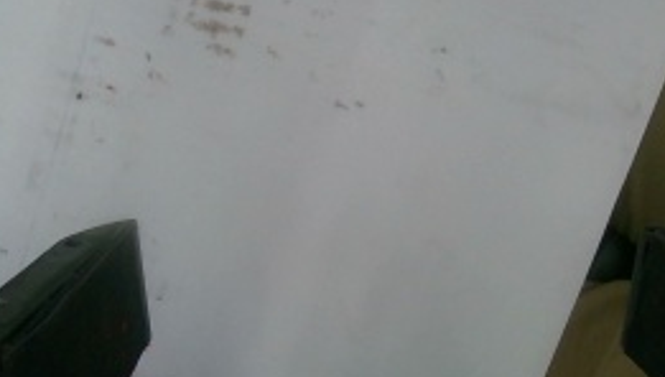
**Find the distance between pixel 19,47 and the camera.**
approximately 27.9 cm

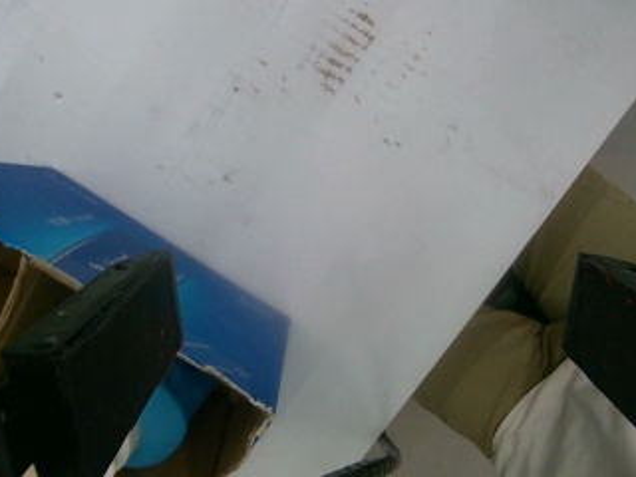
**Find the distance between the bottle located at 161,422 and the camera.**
approximately 21.9 cm

